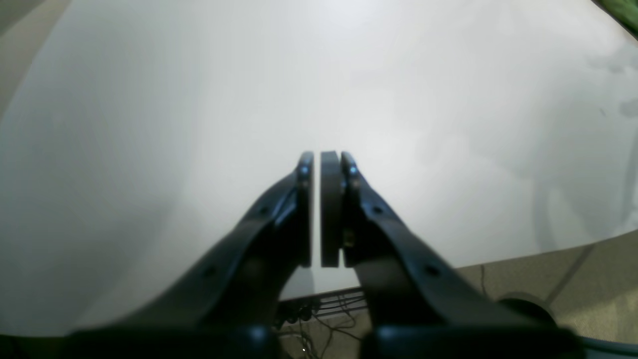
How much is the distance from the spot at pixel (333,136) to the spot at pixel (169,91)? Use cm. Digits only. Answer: 16.2
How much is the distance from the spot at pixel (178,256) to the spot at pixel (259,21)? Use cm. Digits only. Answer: 22.6
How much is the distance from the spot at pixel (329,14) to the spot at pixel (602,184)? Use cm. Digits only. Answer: 25.8
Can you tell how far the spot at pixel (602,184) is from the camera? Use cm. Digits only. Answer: 18.8
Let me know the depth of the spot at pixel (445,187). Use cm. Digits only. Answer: 19.9
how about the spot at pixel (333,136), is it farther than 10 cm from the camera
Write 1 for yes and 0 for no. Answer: 1
